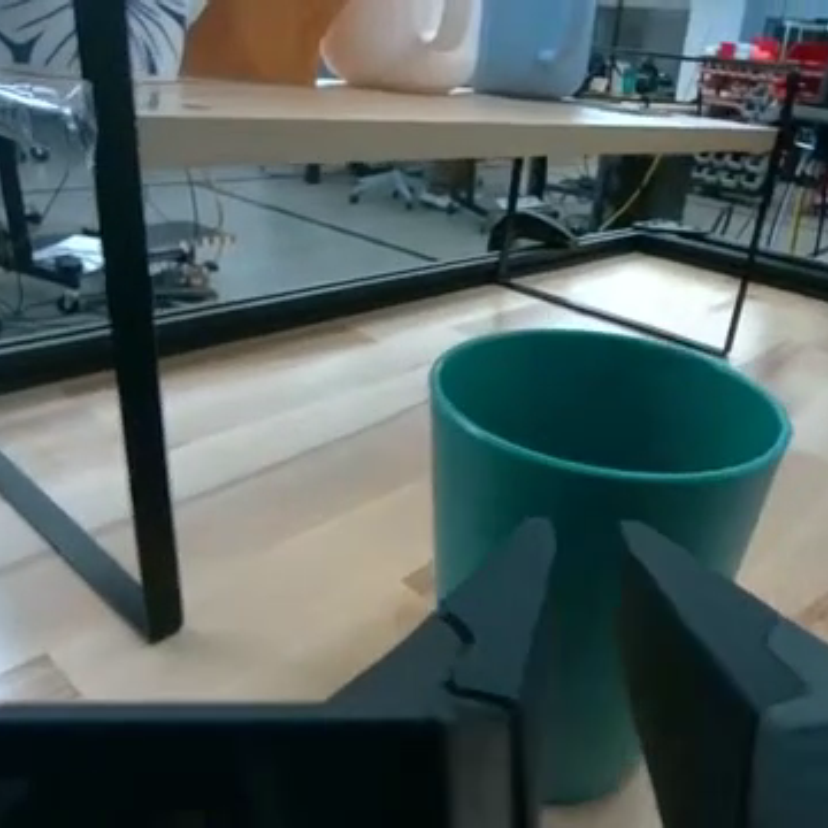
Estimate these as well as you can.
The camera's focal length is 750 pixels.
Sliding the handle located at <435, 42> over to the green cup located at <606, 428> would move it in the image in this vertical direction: down.
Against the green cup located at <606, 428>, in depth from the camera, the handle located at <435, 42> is farther.
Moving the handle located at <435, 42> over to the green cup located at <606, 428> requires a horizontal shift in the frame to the right.
